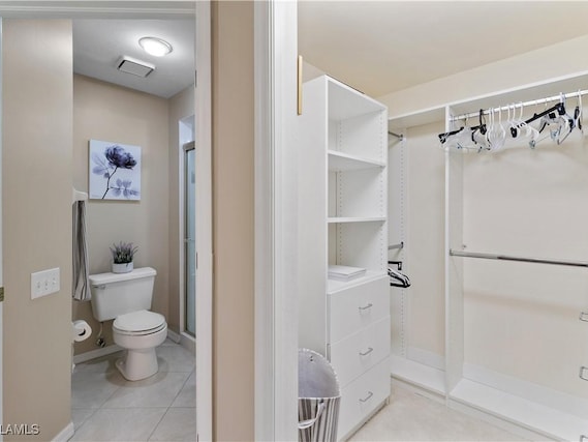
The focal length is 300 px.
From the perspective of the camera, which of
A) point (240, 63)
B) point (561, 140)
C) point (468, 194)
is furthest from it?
point (468, 194)

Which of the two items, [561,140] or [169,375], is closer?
[561,140]

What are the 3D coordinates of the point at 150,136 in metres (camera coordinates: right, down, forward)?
(-1.43, -0.85, 3.03)

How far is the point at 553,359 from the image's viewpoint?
1916 mm

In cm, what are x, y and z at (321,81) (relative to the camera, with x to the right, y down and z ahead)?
(15, -77, 165)

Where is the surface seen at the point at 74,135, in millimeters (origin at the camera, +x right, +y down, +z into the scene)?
(-1844, -722, 2561)

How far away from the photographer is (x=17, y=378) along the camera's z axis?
1445 millimetres

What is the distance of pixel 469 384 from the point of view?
215 centimetres

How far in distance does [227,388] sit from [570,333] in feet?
7.02

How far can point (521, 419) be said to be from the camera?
5.82ft

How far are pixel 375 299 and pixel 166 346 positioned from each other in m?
2.21

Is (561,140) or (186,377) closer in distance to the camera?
(561,140)

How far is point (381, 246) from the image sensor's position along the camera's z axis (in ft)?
6.75

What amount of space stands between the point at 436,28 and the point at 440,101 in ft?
2.34

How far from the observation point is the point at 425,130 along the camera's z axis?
8.11 ft

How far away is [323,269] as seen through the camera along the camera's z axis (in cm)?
162

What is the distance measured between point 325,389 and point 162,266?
2.24 meters

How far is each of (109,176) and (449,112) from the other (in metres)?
2.84

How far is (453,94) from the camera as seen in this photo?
2.25 m

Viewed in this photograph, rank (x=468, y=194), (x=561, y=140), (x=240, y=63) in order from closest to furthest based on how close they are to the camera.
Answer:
(x=240, y=63), (x=561, y=140), (x=468, y=194)

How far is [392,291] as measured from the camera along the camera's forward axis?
8.75ft

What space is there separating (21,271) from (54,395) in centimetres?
73
